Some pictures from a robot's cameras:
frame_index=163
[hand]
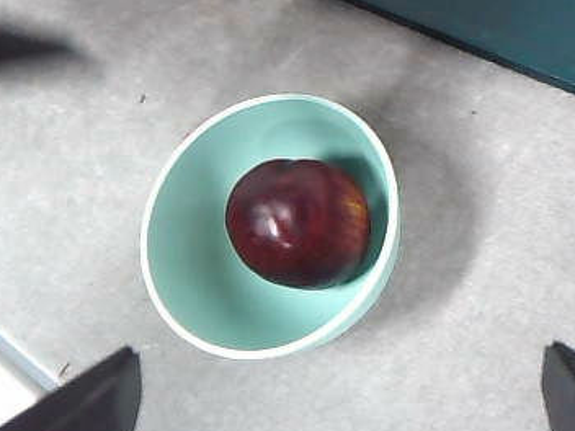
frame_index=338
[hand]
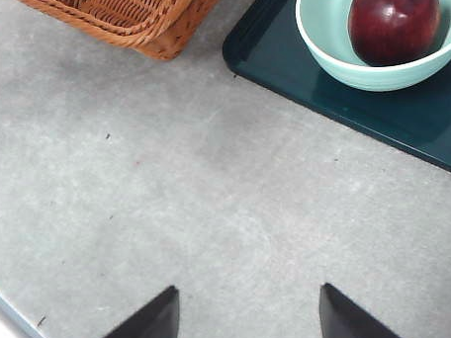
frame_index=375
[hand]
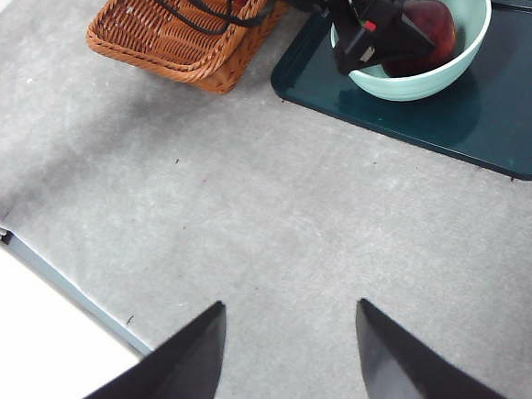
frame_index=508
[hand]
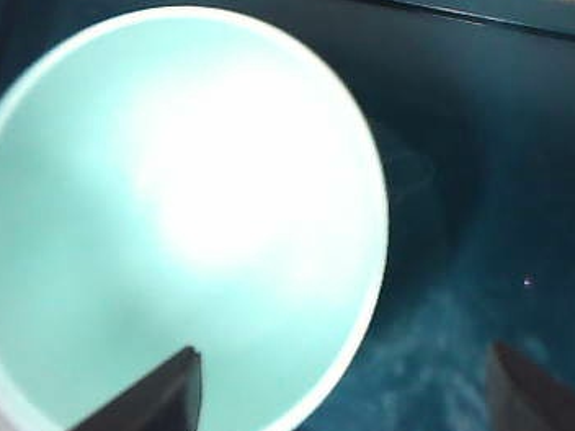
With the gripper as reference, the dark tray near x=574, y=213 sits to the right.
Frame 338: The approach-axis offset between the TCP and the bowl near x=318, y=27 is 10.0 inches.
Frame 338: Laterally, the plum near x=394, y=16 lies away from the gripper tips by 3.8 inches to the right.
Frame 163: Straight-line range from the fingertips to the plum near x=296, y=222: 7.3 inches.
